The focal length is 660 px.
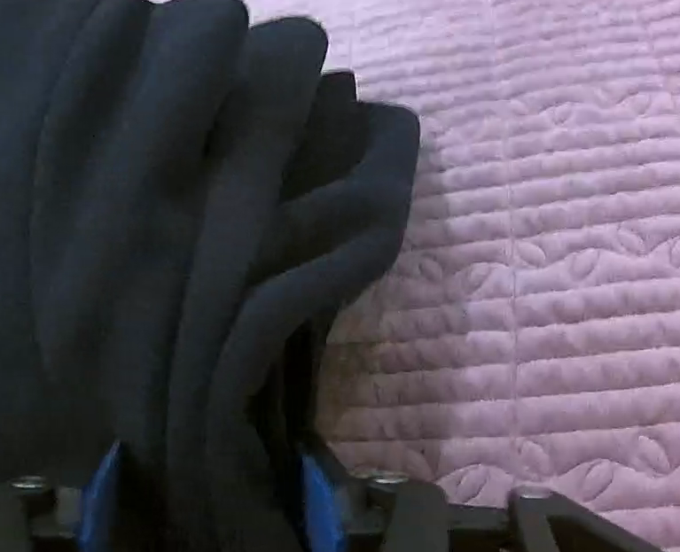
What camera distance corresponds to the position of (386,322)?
0.23 m

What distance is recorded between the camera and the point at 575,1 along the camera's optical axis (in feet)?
0.94

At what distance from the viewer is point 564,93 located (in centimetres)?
26.0

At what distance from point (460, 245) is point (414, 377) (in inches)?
2.08

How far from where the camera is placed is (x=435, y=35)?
30.8 cm

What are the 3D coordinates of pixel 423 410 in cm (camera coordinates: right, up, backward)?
(2.8, -4.3, -21.1)

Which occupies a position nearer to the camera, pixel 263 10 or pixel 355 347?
pixel 355 347

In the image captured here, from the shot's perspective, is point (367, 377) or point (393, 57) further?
point (393, 57)

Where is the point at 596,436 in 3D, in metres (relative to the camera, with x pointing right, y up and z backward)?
(0.079, -0.047, -0.186)

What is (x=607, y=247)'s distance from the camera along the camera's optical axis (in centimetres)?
21.7

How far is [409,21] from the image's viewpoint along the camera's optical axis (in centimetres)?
32.1

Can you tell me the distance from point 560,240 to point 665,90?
87 millimetres

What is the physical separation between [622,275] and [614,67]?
102 mm

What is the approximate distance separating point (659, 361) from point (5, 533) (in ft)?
0.61

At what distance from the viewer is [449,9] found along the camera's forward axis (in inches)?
12.40

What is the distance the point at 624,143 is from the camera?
23.7cm

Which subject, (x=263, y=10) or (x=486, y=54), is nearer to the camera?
(x=486, y=54)

